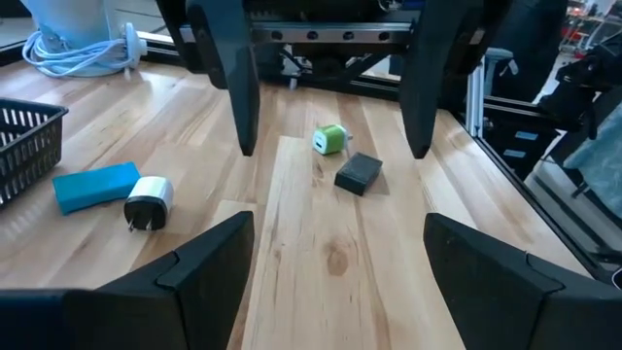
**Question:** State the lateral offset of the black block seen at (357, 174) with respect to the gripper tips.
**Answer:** 37 mm right

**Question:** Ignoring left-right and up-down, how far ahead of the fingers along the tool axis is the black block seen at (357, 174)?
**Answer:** 231 mm

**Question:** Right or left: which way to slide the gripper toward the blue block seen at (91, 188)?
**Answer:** left

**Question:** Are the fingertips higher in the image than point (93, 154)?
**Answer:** no

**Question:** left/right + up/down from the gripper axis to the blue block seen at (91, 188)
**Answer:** 197 mm left and 43 mm down

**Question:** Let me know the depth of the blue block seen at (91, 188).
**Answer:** 263 mm

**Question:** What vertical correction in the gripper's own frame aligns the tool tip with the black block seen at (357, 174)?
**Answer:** 60 mm down

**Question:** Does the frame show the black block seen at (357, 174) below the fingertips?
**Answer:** no

